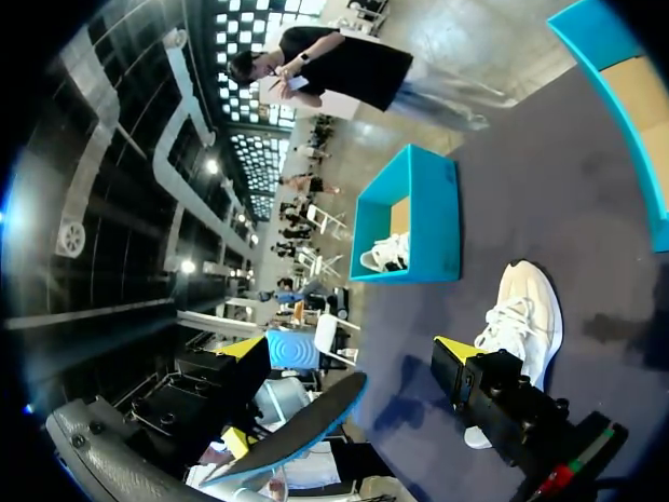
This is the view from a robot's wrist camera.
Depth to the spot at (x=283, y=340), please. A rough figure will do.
approximately 122in
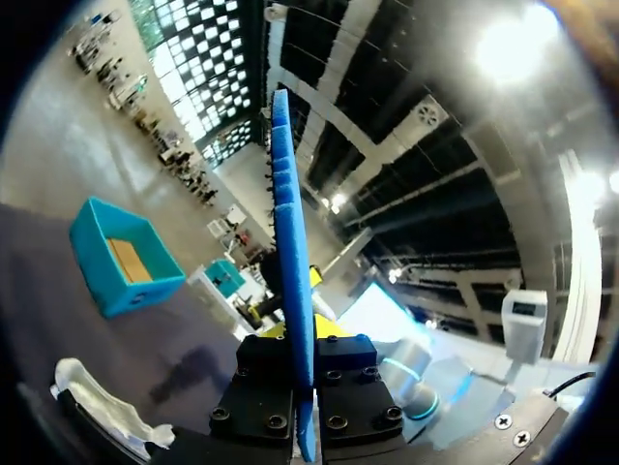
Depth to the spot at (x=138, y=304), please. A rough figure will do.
approximately 17in
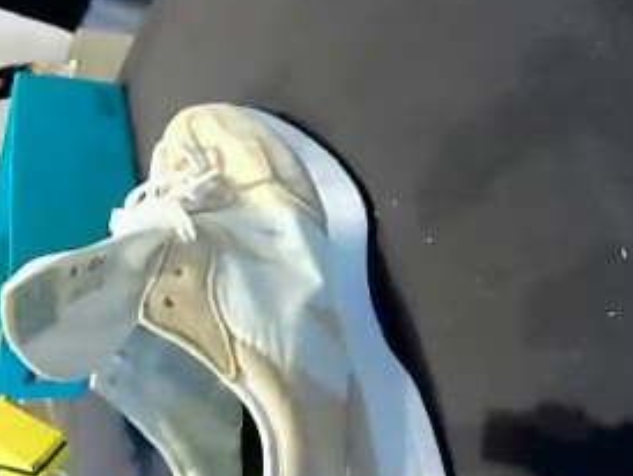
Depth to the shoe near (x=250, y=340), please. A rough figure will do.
approximately 7in
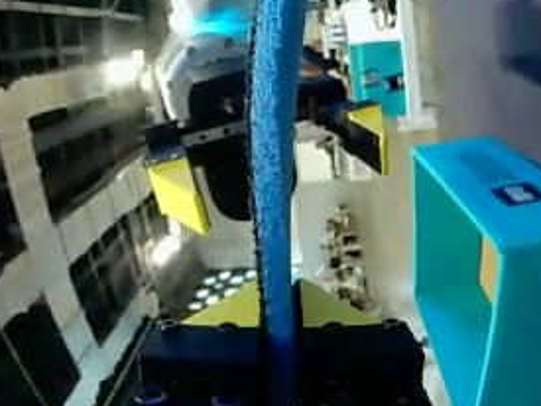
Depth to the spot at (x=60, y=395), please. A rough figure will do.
approximately 193in
